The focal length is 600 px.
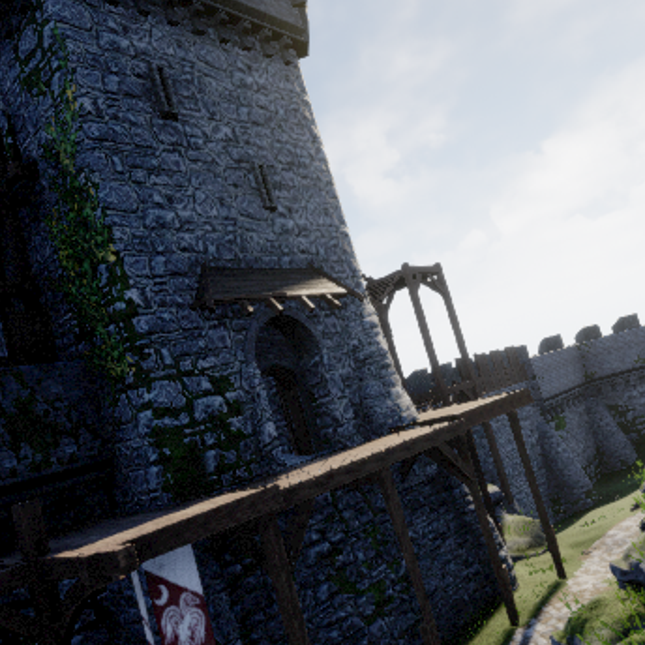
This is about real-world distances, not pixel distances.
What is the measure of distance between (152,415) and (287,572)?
15.5ft

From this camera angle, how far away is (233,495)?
37.4ft

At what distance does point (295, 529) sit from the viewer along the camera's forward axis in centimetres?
1155

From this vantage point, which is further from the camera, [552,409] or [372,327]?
[552,409]

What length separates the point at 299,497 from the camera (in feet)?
38.7

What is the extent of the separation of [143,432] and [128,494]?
73.3 inches

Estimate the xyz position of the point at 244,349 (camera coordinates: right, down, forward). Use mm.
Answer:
(-2146, 756, 15858)

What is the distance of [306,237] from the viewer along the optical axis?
19.4m

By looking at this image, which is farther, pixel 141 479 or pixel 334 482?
pixel 141 479

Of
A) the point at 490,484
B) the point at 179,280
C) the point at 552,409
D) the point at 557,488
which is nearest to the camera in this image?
the point at 179,280

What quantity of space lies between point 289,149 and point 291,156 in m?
0.27

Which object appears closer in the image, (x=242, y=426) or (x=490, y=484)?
(x=242, y=426)

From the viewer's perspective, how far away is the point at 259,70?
799 inches

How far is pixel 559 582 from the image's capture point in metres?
19.1

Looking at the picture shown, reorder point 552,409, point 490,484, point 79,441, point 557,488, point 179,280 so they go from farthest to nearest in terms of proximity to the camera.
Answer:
1. point 552,409
2. point 557,488
3. point 490,484
4. point 179,280
5. point 79,441

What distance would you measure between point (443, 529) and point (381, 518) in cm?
258

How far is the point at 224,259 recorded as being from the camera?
16.4 metres

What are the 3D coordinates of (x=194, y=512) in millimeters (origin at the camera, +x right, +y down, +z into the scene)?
(-2305, 3385, 10233)

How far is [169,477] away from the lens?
13.1 m

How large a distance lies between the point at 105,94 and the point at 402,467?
1327 cm

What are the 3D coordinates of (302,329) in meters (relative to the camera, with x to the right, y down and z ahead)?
(-0.68, 0.24, 18.11)

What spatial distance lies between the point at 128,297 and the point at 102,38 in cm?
710

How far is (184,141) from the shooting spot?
54.6 ft
